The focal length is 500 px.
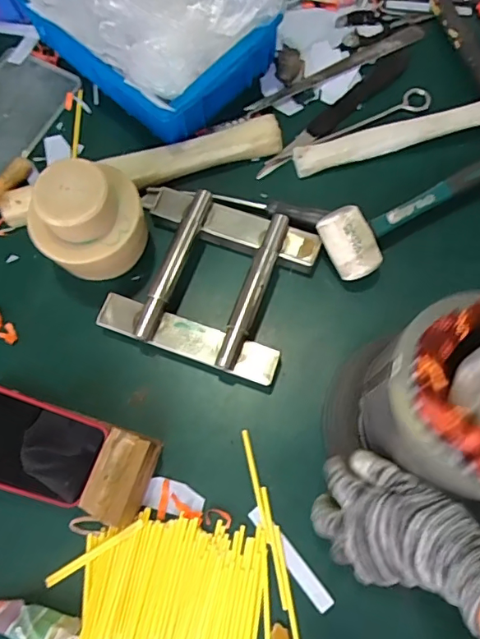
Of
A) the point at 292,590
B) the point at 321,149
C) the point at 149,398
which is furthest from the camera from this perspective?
the point at 321,149

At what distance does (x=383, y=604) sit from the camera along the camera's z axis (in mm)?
458

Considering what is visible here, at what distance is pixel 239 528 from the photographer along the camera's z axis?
0.487 meters

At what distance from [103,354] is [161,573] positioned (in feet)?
0.750

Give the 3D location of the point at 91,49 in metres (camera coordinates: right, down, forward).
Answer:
(-0.160, -0.292, 0.540)

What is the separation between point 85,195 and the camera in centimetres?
45.9

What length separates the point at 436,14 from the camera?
63.2cm

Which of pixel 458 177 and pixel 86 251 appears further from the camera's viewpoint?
pixel 458 177

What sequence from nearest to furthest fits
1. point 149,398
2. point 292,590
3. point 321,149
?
point 292,590 < point 149,398 < point 321,149

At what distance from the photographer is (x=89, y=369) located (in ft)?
1.783

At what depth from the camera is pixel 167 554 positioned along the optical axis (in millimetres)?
477

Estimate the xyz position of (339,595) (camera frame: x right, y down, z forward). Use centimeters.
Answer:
(9.3, 25.8, 46.6)

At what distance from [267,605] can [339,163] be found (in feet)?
1.557

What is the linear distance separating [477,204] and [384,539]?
1.196ft

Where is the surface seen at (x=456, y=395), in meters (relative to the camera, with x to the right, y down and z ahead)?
(0.150, 0.053, 0.345)

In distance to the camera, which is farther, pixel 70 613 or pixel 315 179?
pixel 315 179

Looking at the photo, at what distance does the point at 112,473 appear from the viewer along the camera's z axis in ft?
1.503

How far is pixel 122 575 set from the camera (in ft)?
1.544

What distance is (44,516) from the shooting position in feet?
1.683

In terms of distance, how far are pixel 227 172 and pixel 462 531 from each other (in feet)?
1.439

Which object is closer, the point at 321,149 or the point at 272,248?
the point at 272,248

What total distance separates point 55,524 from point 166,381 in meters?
0.182

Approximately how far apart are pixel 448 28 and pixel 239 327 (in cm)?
46.8
